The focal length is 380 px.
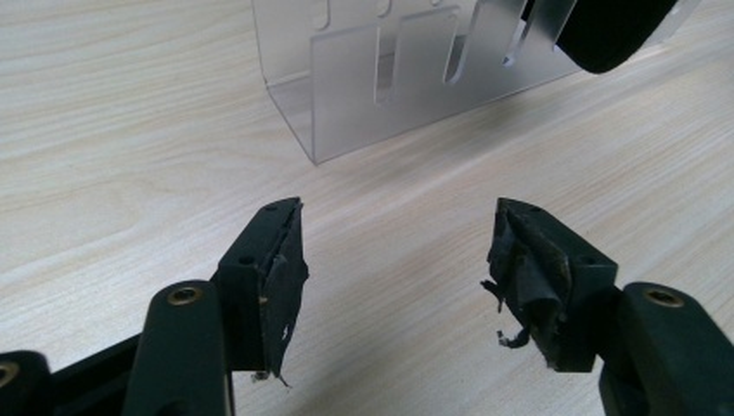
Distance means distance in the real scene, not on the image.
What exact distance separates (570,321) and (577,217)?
135mm

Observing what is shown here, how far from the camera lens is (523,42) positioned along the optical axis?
0.190 meters

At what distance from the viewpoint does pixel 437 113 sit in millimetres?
203

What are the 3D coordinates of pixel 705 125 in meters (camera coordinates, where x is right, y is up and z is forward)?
(0.221, 0.053, 0.242)

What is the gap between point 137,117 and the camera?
0.194m

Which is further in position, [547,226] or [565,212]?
[565,212]

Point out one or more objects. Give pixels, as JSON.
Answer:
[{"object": "rack", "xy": [381, 70]}]

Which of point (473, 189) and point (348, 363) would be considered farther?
point (473, 189)

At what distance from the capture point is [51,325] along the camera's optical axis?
133 millimetres

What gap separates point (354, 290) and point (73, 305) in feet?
0.344

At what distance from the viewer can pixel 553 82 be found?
24.8cm

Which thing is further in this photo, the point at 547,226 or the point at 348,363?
the point at 348,363

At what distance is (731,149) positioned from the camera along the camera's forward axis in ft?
0.753

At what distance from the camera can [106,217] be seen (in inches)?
6.29

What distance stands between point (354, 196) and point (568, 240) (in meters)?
0.112

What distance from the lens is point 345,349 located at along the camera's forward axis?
5.49 inches

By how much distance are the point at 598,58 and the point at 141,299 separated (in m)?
0.230

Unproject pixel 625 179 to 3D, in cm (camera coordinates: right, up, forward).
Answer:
(14.5, 1.5, 20.7)
